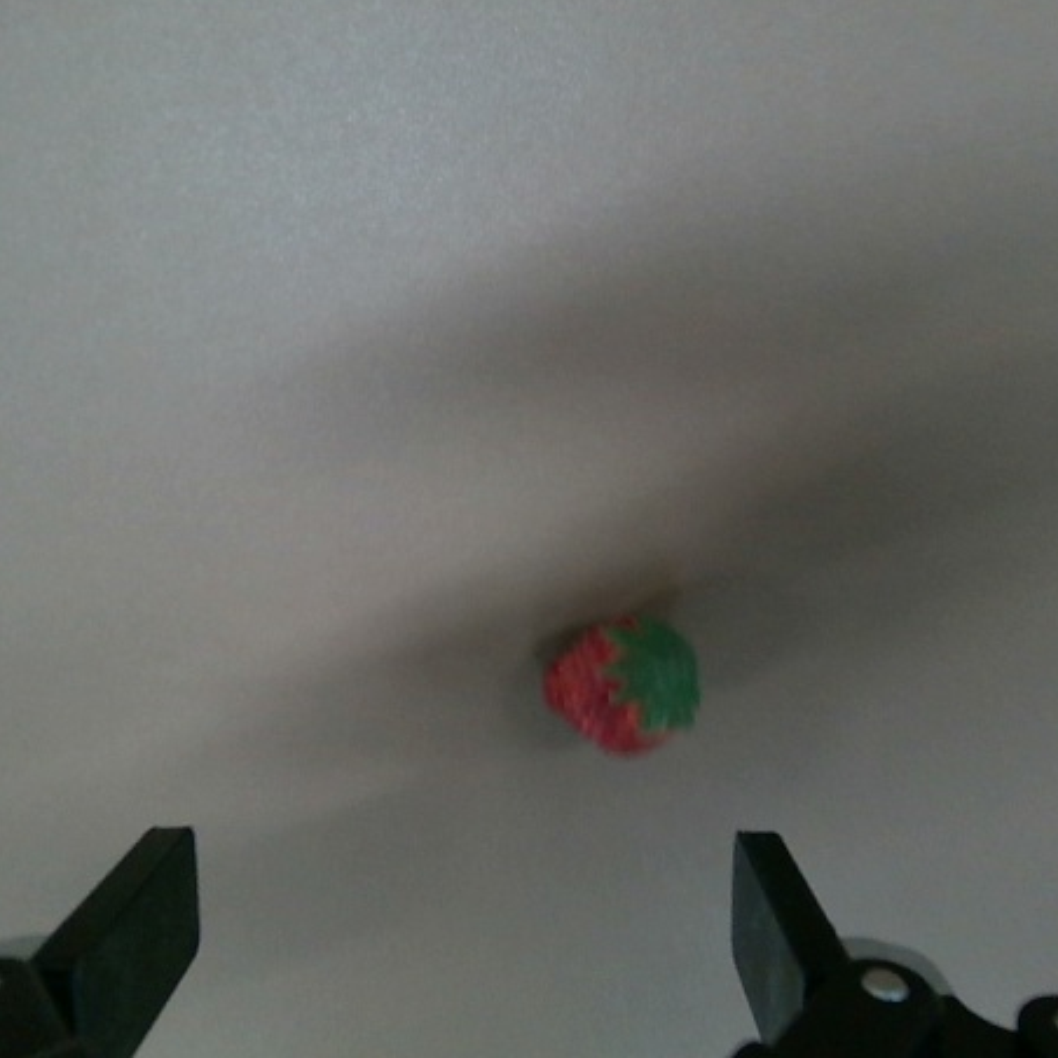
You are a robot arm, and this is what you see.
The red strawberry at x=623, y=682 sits 0.20 metres from the camera.
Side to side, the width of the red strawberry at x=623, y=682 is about 0.03 metres.
